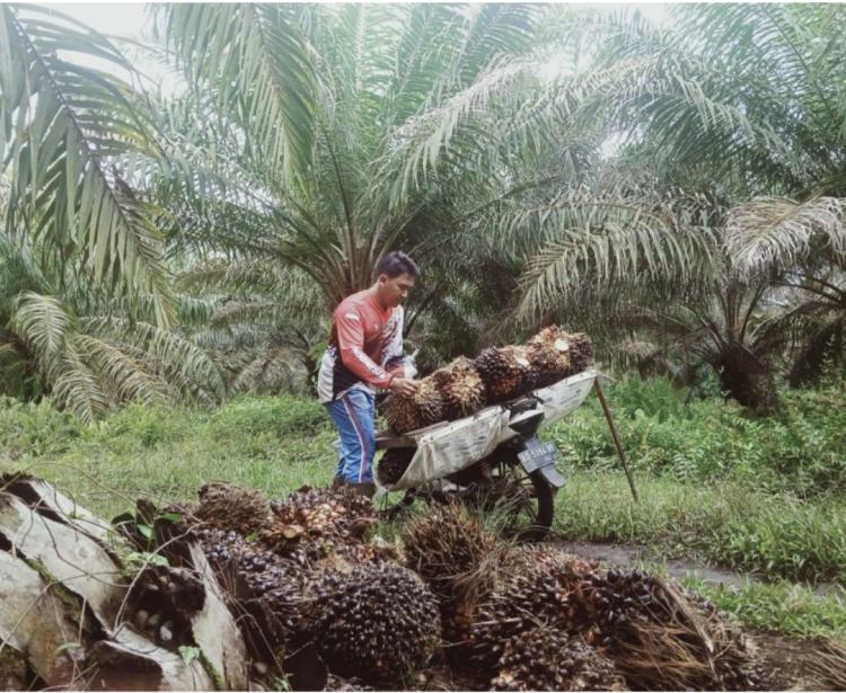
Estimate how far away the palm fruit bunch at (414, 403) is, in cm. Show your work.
Edge pixels: (383, 417), (442, 396)
True span: about 32.8 cm
Span in the image = sqrt((442 - 383)^2 + (417 - 396)^2) = 63 px
Focal length: about 710 px
Depth = focal length * true span / span in the image = 710 * 32.8 / 63 = 369.7 cm
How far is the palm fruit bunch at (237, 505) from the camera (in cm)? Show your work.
Edge pixels: (198, 499), (271, 515)
True span: about 31.4 cm
Span in the image = sqrt((271 - 198)^2 + (515 - 499)^2) = 75 px
Depth = focal length * true span / span in the image = 710 * 31.4 / 75 = 297.3 cm
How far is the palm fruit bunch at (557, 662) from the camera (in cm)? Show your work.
Edge pixels: (487, 688), (627, 688)
True span: about 39.4 cm
Span in the image = 627 - 487 = 140 px
Depth = focal length * true span / span in the image = 710 * 39.4 / 140 = 199.8 cm
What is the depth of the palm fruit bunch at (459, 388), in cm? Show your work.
Edge pixels: (451, 360), (471, 415)
True span: about 31.2 cm
Span in the image = sqrt((471 - 451)^2 + (415 - 360)^2) = 59 px
Depth = focal length * true span / span in the image = 710 * 31.2 / 59 = 375.5 cm
